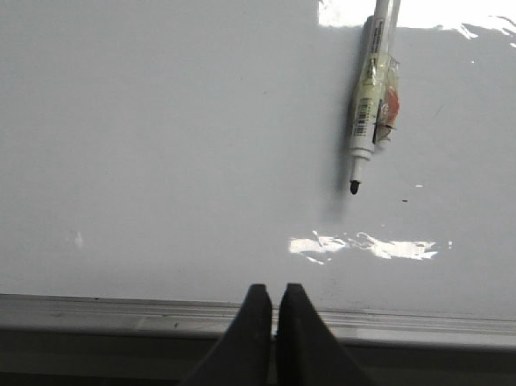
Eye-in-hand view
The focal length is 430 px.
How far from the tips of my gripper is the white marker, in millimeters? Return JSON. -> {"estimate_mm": 175}
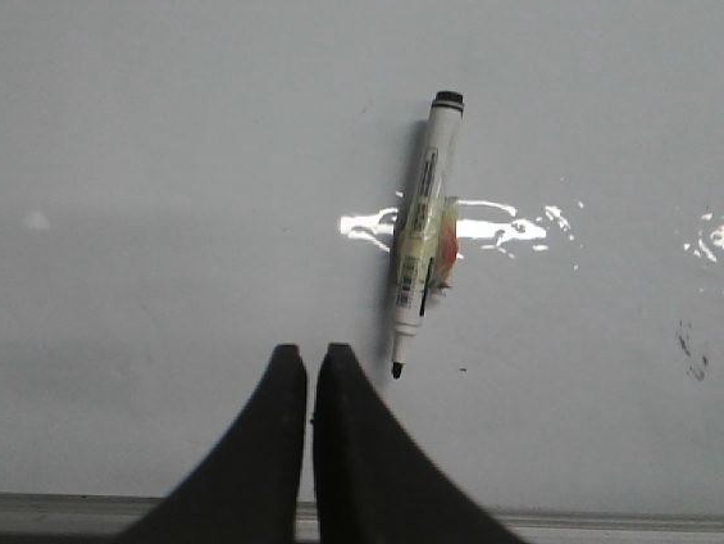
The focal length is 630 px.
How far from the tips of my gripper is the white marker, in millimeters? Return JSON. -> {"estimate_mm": 185}
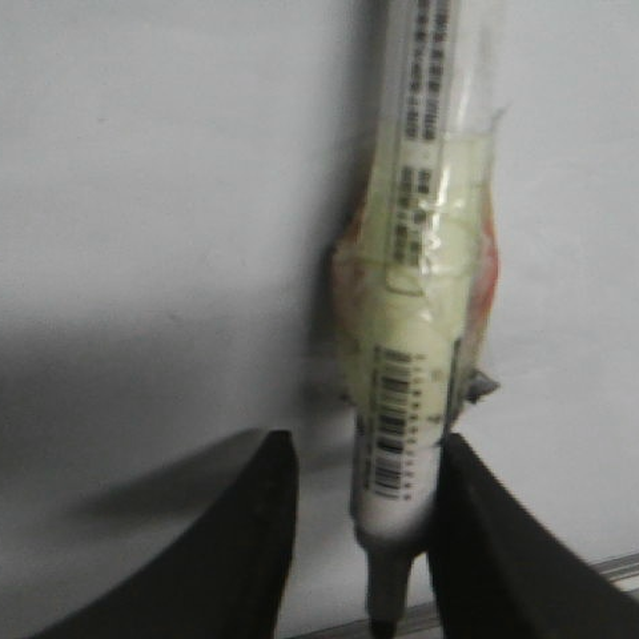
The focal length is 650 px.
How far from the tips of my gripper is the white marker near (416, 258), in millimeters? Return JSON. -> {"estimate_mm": 47}
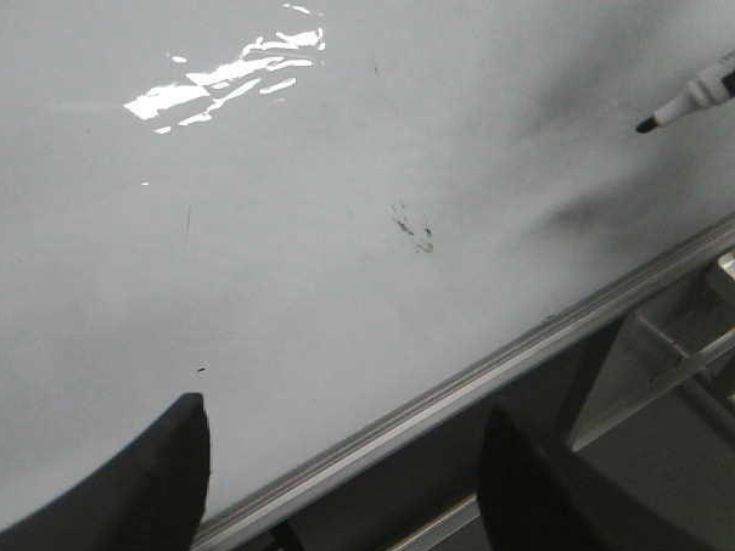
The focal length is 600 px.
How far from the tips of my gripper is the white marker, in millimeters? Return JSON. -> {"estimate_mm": 191}
